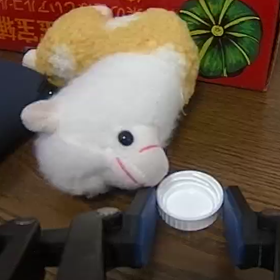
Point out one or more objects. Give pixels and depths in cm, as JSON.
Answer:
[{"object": "white-and-yellow plush toy", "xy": [111, 105], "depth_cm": 16.9}, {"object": "white bottle cap", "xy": [190, 200], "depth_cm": 16.7}]

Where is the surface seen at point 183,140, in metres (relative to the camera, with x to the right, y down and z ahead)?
(0.024, 0.000, 0.217)

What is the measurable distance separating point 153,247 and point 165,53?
94 mm

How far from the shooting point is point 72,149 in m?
0.163

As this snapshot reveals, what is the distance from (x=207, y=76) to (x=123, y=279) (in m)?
0.154

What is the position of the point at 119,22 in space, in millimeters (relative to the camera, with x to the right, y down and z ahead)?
(-13, -65, 207)

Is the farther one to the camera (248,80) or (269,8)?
(248,80)

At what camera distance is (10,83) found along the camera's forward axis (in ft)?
0.709

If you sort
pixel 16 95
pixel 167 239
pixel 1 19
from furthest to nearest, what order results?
pixel 1 19 > pixel 16 95 > pixel 167 239

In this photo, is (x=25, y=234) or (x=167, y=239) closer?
(x=25, y=234)

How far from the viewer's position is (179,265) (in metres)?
0.154

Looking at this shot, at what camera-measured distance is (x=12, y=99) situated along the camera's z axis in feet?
0.680

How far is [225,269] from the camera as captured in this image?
0.151 m

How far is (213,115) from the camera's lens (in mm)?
233

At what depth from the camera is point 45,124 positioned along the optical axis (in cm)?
16.6

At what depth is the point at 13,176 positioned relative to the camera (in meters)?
0.198

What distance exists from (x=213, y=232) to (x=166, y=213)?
0.076ft

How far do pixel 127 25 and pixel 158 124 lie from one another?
63 millimetres
